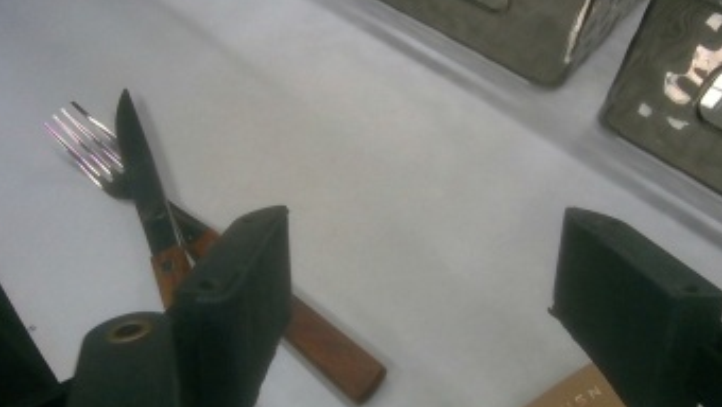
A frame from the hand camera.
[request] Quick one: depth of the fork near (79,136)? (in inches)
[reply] ~9.3 inches
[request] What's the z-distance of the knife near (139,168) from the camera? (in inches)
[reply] ~8.9 inches
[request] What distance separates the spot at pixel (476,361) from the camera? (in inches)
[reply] ~6.7 inches
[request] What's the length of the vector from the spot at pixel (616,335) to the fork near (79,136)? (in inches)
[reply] ~9.8 inches
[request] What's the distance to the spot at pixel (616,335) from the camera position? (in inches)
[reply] ~3.1 inches
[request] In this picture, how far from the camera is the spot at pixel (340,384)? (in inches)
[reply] ~6.4 inches
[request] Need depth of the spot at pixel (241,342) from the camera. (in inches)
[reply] ~2.8 inches
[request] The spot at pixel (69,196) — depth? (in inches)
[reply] ~9.1 inches
